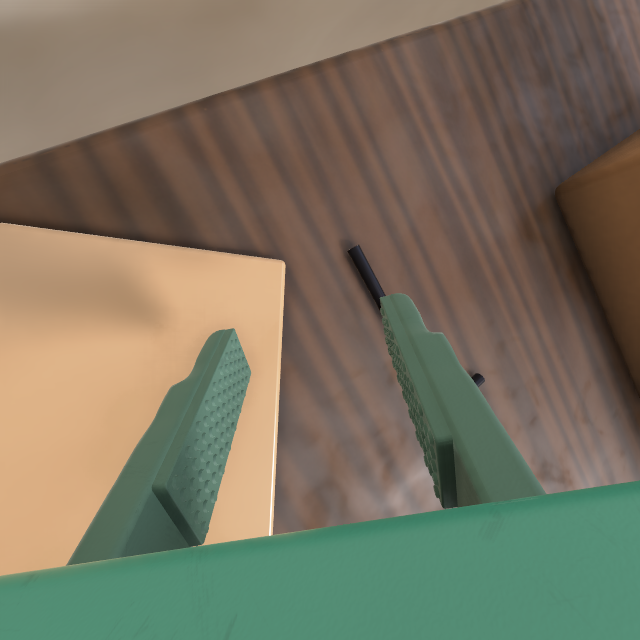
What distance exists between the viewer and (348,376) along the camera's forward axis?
208 mm

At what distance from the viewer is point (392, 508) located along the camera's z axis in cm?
21.6

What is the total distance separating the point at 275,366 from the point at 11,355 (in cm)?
10.9

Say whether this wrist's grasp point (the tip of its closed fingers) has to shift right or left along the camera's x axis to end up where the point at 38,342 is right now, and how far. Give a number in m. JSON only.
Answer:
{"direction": "left", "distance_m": 0.112}

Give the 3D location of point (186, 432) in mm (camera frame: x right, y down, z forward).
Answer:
(-33, 28, 88)

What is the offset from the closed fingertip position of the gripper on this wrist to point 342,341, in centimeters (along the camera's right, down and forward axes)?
(1.6, 1.0, 6.2)

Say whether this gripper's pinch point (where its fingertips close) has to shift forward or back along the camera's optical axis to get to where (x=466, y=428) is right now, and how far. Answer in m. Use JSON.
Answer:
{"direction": "back", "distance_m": 0.078}

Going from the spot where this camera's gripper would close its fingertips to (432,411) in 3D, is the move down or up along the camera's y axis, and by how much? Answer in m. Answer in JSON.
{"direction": "down", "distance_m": 0.017}

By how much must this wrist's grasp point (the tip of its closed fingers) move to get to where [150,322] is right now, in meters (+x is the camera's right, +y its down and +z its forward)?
(-0.074, -0.001, 0.016)

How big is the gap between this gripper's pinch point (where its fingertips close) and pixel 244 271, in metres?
0.056

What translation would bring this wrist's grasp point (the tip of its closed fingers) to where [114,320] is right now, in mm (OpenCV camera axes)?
(-88, -2, 10)

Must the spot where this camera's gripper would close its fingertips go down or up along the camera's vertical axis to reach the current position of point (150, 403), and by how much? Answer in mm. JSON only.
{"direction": "down", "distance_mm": 35}

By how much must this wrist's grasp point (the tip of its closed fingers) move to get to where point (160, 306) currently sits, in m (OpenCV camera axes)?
(-0.071, -0.009, 0.018)

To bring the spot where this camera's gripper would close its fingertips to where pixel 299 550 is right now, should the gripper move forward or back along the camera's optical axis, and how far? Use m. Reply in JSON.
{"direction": "back", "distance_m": 0.103}

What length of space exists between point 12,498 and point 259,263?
0.141m

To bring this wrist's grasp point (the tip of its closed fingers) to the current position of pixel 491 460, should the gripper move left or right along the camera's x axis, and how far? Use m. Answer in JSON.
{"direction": "right", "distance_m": 0.033}

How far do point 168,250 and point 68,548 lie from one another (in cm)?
13.2

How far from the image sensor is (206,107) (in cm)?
18.5

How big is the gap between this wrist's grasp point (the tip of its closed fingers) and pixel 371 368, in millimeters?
81

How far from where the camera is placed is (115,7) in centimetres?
39.2
